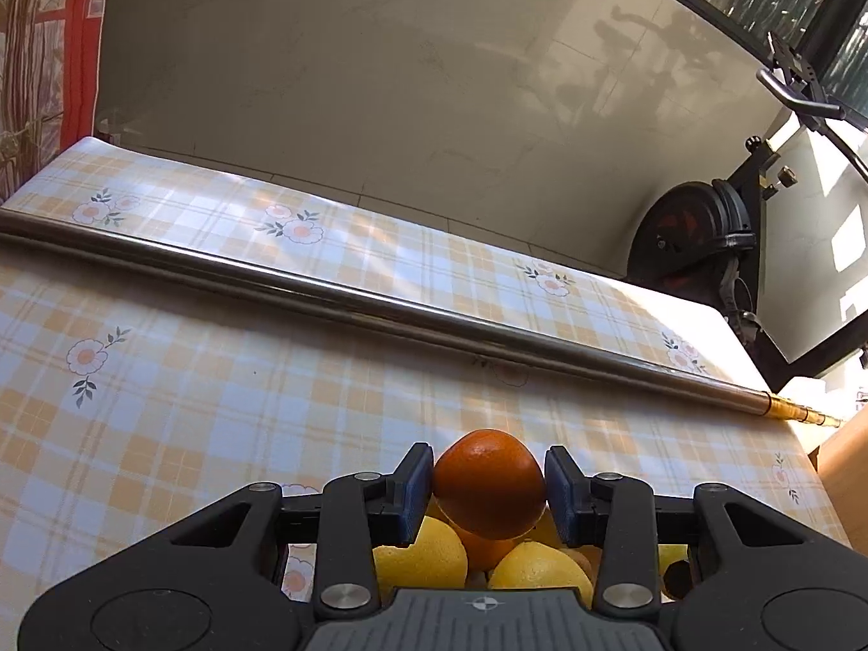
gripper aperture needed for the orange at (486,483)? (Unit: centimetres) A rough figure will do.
The orange at (486,483): about 3 cm.
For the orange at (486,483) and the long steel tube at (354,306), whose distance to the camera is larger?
The long steel tube is the farther one.
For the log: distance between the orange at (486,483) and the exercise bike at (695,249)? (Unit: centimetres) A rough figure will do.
The distance is about 126 cm.
